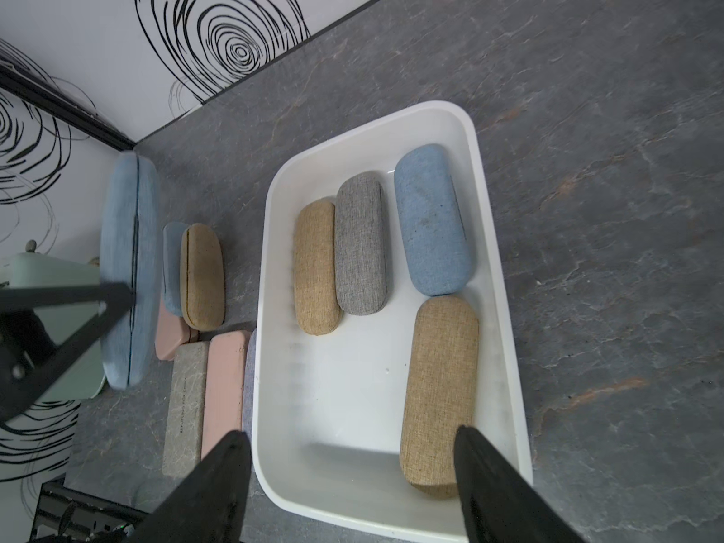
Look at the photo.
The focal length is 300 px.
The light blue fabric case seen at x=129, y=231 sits 21.2 centimeters from the gripper's fingertips.
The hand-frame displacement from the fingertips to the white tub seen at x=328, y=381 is 2.9 centimeters left, 18.1 centimeters down and 20.3 centimeters forward.
